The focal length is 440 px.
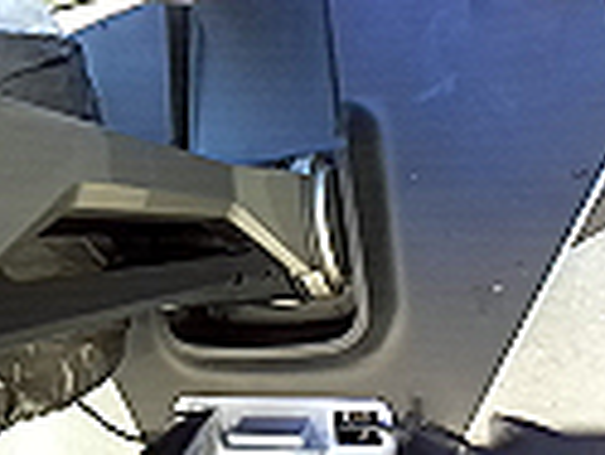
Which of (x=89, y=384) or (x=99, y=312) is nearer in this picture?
(x=99, y=312)

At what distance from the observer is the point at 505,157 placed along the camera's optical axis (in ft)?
1.217

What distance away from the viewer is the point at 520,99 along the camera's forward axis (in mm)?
371

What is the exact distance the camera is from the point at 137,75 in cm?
51.7

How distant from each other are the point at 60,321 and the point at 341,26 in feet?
1.190

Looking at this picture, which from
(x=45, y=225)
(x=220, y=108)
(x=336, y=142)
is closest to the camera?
(x=45, y=225)

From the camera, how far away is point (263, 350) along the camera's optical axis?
0.405m

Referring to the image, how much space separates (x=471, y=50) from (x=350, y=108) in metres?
0.114

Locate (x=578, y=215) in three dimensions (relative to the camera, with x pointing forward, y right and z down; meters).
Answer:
(0.353, 0.220, -0.010)

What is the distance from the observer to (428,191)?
0.383m

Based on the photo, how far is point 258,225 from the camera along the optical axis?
0.280 meters

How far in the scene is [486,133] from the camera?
0.376m

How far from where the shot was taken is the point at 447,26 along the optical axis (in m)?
0.389

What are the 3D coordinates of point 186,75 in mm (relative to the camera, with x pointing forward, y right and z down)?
(518, -138, -181)

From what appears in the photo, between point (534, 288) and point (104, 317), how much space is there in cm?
32.5

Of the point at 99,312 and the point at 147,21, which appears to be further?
the point at 147,21

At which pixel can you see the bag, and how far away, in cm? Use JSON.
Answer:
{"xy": [12, 379], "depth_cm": 29.0}

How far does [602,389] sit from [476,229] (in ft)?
1.335
